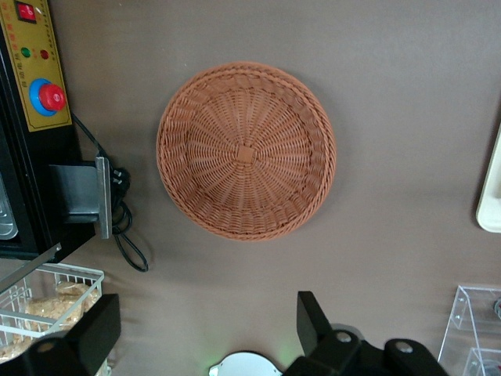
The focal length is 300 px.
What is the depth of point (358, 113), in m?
0.494
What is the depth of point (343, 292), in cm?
61.1
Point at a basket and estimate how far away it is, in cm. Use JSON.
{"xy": [246, 144], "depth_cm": 51.9}
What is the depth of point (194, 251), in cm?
62.8
